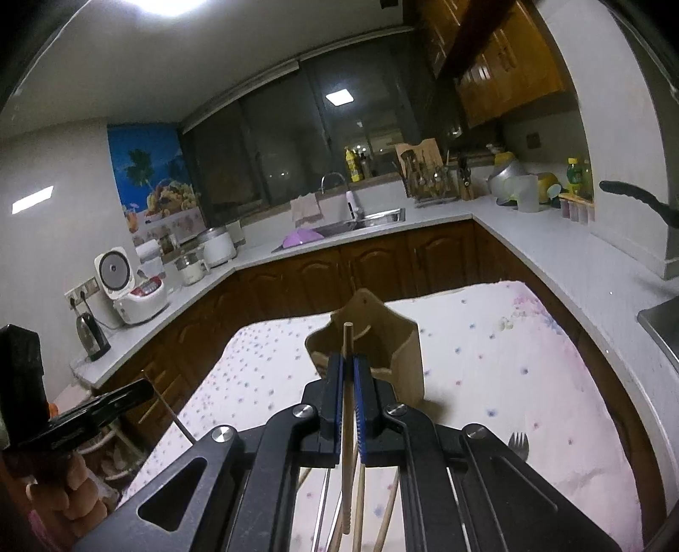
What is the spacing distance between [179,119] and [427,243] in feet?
8.170

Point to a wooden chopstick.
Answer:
(348, 466)

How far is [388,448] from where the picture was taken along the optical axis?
0.067 meters

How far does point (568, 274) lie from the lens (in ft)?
1.384

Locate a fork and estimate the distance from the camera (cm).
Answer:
[518, 445], 23.0 cm

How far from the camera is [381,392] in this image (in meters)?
0.092

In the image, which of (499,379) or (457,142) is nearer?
(499,379)

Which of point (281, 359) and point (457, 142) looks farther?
point (457, 142)

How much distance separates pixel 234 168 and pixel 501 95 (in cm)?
212.0

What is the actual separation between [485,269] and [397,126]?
124.2cm

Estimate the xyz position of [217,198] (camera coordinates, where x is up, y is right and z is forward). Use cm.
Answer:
(87.2, -120.2, 215.2)

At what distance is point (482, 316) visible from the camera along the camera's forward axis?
1.611 feet

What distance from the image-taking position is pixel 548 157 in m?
0.944

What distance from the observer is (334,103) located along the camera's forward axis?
1635 mm

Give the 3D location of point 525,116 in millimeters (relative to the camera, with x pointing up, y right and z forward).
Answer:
(907, 936, 875)

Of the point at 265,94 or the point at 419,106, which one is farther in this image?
the point at 265,94

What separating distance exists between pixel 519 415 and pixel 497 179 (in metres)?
1.167

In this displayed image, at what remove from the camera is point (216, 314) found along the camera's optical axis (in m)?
1.365

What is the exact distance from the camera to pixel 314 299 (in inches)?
60.88
